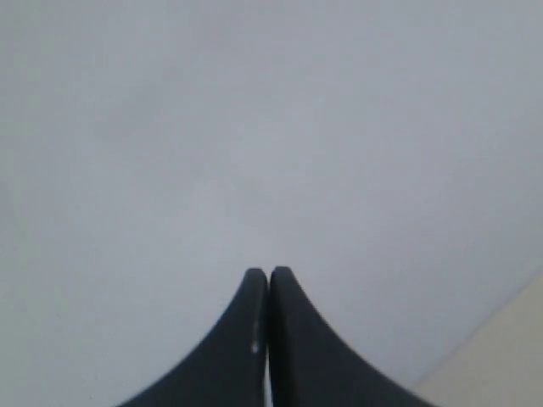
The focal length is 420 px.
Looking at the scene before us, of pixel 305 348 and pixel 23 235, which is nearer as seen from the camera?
pixel 305 348

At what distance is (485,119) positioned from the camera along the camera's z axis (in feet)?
2.07

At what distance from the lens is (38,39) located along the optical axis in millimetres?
670

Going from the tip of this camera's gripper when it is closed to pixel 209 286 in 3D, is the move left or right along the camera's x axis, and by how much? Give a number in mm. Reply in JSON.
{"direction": "left", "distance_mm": 96}

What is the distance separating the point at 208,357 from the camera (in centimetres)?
7.3

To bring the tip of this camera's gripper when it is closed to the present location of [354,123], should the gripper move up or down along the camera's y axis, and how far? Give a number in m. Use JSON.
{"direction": "up", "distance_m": 0.129}

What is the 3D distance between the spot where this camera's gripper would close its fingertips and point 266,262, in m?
0.55

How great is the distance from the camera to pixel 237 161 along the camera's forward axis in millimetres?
662

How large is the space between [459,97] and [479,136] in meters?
0.07

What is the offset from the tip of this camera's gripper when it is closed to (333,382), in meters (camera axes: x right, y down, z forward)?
(0.010, -0.001, -0.055)

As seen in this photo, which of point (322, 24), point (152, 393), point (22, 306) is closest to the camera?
point (152, 393)

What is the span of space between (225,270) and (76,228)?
251 millimetres

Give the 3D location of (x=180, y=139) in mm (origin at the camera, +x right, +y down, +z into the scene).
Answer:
(-142, -74, 664)

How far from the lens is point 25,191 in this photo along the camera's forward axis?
2.257 ft

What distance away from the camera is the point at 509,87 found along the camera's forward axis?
2.051ft

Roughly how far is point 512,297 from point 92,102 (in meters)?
0.72

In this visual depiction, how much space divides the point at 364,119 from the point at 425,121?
0.09 meters

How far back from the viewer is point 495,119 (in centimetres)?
62.9

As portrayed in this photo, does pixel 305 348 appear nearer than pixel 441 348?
Yes

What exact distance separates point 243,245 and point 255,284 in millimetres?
572

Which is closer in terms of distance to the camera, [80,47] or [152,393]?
[152,393]

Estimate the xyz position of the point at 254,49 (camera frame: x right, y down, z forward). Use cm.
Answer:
(-2.3, -21.0, 64.2)

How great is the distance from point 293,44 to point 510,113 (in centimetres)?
33.8

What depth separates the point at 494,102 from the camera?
62.8 cm

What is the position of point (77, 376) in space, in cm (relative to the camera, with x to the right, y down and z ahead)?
(-31.9, 31.6, 70.0)

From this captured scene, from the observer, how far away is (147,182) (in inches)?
26.52

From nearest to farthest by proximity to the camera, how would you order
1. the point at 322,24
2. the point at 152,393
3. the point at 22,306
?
the point at 152,393
the point at 322,24
the point at 22,306
